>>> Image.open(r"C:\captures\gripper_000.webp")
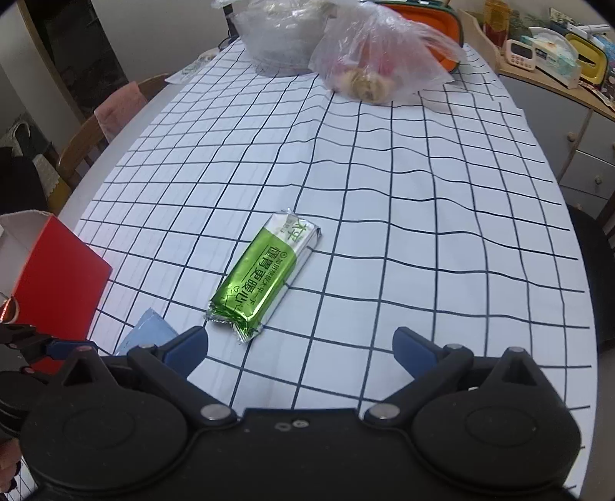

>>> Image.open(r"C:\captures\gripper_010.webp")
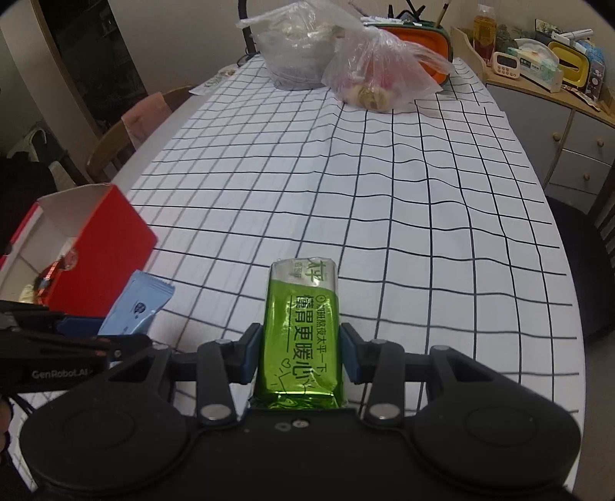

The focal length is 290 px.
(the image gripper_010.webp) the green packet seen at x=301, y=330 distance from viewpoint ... 13 centimetres
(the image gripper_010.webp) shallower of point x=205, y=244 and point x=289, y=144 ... point x=205, y=244
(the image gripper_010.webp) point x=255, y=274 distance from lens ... 30 centimetres
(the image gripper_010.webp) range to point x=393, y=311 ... 25 centimetres
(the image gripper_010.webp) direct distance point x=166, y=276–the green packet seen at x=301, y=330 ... 26 centimetres
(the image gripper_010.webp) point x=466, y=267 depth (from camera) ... 26 centimetres
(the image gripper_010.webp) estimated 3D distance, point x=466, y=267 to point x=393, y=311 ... 9 centimetres
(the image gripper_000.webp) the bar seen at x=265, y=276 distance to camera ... 23 centimetres
